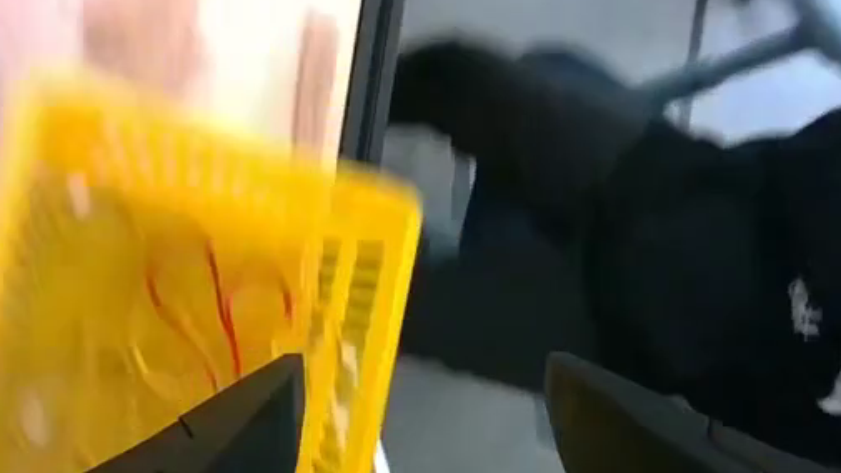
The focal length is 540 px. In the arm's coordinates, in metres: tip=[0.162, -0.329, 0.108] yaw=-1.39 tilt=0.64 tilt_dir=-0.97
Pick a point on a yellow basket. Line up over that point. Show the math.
Yellow basket: at (185, 257)
Spot straight below the gripper: (244, 305)
Offset right in the image ≈ -0.020 m
Offset up in the image ≈ 0.019 m
Image right, in the arm's axes = (cos(yaw), sin(yaw)) = (cos(-1.39), sin(-1.39)) = (0.180, -0.984)
Image up, in the arm's axes = (-sin(yaw), cos(yaw)) = (0.984, 0.180)
Move = offset right · image right + offset up · image up = -0.020 · (0.180, -0.984) + 0.019 · (0.984, 0.180) = (0.015, 0.023) m
Goal = tip + move = (0.162, -0.329) + (0.015, 0.023) = (0.177, -0.306) m
Length of the move = √(0.015² + 0.023²) = 0.027 m
Lined up before moving (within 0.02 m)? 0.027 ≥ 0.02, so no
